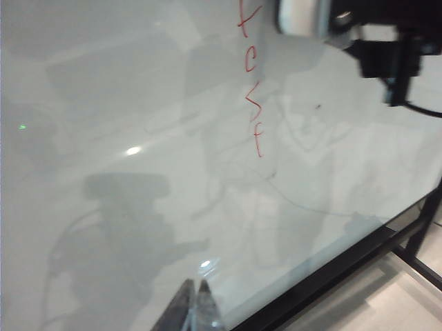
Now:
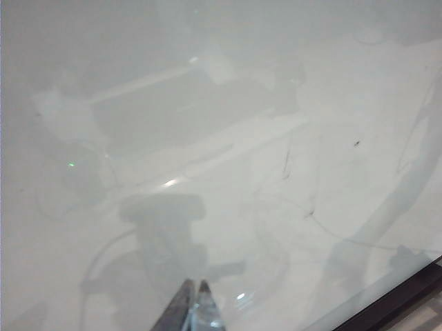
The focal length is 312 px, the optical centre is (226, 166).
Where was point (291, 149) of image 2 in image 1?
[253, 119]
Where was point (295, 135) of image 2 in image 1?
[257, 104]
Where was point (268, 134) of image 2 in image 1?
[231, 103]
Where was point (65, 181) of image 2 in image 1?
[17, 148]
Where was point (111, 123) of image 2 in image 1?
[66, 86]
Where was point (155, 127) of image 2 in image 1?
[114, 91]
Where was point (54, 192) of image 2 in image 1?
[7, 159]
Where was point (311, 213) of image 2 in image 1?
[271, 180]
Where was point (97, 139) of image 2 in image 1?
[51, 103]
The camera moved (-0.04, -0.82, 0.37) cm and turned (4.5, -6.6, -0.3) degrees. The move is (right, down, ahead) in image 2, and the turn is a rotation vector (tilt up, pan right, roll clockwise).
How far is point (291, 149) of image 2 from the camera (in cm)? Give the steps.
Same point in image 1: (253, 119)
Lens distortion: small
With the camera's turn undone = (253, 119) rotated by (-4.5, 6.6, 0.3) degrees = (290, 144)
Shift in y = 144 − 149 = -5 px, too small to triangulate
Depth ≈ 37.9 cm
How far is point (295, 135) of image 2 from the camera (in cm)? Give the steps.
Same point in image 1: (257, 104)
Lens distortion: small
With the camera's turn undone = (257, 104) rotated by (-4.5, 6.6, 0.3) degrees = (294, 129)
Shift in y = 129 − 135 = -6 px, too small to triangulate
Depth ≈ 37.1 cm
